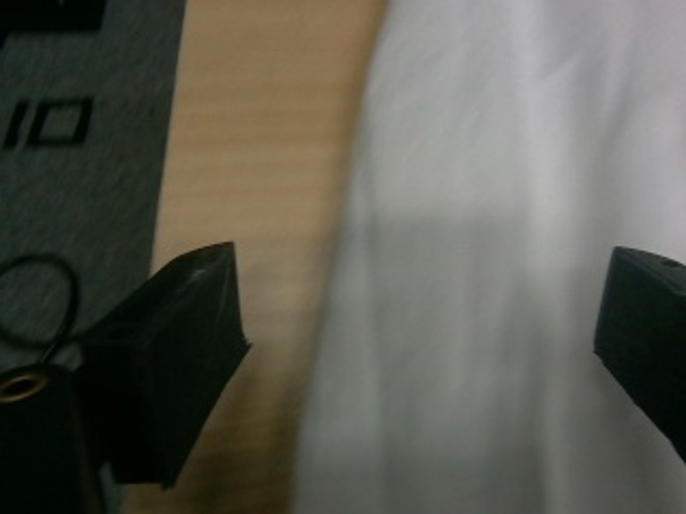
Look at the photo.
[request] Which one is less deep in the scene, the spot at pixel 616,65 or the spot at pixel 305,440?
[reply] the spot at pixel 305,440
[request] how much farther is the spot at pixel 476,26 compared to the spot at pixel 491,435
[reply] 7.4 cm
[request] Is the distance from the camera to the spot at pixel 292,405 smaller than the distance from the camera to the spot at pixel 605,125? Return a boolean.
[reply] true
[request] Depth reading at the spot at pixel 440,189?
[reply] 14.5 cm
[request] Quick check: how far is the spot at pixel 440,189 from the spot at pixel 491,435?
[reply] 7.4 cm
